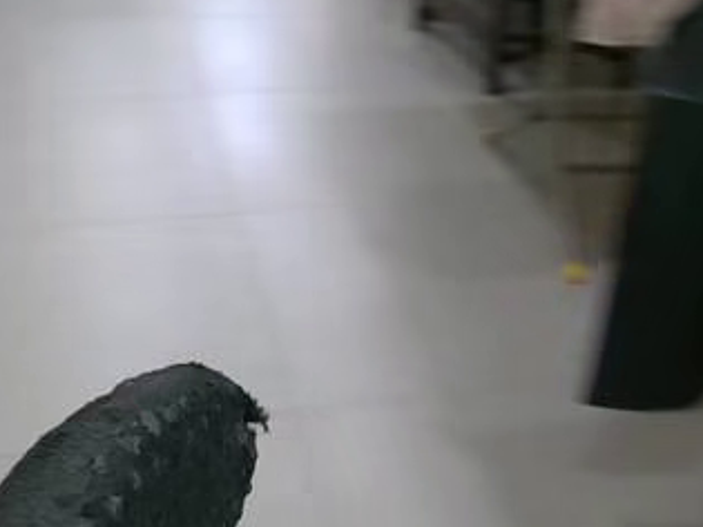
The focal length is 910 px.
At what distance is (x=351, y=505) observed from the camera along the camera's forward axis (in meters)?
0.99

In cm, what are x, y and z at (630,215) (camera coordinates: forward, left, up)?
(86.6, -27.2, 4.7)

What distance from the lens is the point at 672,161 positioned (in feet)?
2.69

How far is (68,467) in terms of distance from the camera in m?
0.07

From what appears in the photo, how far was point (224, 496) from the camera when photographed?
0.10m

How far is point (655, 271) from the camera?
2.834 ft

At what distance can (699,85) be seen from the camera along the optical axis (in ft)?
2.58

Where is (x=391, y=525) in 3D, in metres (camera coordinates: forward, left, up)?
(0.969, -0.044, -0.283)

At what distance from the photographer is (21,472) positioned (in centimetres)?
7.6

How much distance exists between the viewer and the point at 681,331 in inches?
34.93

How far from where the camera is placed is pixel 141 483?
76mm

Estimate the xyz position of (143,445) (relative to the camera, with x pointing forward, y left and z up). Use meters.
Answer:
(0.079, 0.017, -0.016)
